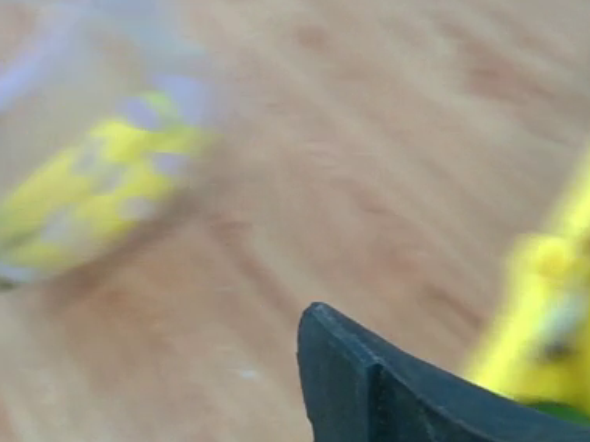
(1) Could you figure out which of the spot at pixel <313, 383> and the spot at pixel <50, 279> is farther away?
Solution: the spot at pixel <50, 279>
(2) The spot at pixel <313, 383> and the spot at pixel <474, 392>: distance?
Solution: ~46 mm
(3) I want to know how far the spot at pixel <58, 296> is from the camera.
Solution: ~503 mm
